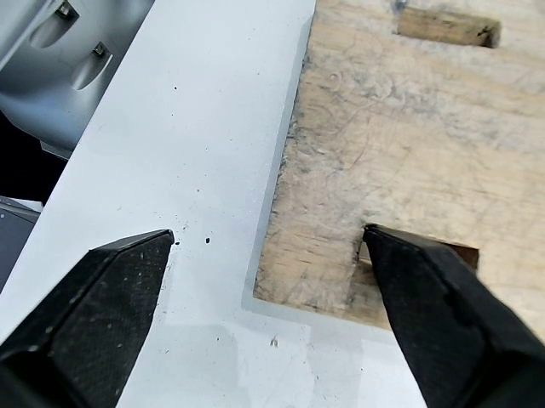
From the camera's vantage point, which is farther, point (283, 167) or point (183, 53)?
point (183, 53)

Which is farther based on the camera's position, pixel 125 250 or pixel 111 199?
pixel 111 199

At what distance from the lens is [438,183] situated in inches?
3.89

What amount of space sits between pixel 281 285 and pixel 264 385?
42 millimetres

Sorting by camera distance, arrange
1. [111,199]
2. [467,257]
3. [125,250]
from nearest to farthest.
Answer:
[125,250] < [467,257] < [111,199]

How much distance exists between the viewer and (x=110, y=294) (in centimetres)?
6.4

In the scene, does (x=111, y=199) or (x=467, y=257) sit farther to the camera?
(x=111, y=199)

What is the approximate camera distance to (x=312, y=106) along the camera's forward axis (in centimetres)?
10.7

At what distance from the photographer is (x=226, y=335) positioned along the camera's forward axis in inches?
4.21

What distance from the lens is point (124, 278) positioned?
0.070 metres

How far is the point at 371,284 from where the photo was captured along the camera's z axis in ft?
0.306

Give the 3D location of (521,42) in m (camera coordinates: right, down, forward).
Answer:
(0.110, -0.078, 0.110)

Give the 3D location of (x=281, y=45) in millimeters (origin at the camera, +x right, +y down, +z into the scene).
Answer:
(7, -93, 138)

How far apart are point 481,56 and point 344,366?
0.141 m

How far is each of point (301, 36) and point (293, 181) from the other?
91 millimetres

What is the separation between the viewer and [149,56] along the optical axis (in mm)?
143

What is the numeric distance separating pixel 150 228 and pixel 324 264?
0.081 metres

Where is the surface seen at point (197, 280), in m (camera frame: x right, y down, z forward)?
(-0.031, 0.026, 0.113)

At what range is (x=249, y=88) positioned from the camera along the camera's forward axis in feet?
0.438

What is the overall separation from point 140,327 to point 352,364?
0.258ft

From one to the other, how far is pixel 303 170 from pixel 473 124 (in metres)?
0.070

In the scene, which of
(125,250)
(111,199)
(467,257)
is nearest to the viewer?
(125,250)

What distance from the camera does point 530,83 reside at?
0.345 feet
